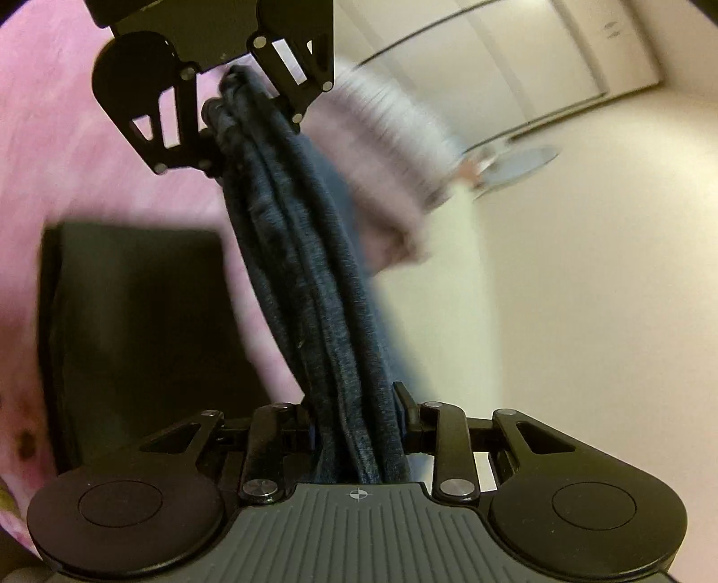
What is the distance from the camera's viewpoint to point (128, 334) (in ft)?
0.653

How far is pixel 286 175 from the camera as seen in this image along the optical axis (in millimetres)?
106

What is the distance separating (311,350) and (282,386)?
0.207 metres

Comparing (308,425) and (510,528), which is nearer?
(510,528)

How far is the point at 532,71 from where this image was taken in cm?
150.1

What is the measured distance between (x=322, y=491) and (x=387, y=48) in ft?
7.568

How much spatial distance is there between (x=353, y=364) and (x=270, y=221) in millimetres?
52

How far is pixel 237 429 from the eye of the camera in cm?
8.1

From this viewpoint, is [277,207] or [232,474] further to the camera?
[277,207]

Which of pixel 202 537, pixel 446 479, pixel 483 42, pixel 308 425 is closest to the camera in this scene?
pixel 202 537

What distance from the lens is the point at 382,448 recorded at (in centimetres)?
9.4

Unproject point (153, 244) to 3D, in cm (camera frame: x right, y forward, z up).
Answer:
(-17.3, 23.6, 5.6)

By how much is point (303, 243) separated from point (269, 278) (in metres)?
0.019

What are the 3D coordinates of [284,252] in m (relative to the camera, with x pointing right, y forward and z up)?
(-0.024, 0.103, 0.018)

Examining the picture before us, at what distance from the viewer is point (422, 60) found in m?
1.634

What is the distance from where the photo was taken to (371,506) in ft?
0.170

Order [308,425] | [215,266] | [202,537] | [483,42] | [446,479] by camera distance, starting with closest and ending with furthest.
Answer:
[202,537] < [446,479] < [308,425] < [215,266] < [483,42]

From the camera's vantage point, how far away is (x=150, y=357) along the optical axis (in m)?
0.208

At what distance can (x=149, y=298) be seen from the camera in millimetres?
220

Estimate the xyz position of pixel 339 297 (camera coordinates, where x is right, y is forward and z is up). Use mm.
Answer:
(-7, 101, 4)

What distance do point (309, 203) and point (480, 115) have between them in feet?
7.223

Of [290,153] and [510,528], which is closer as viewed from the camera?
[510,528]

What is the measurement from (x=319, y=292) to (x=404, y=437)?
0.050 metres
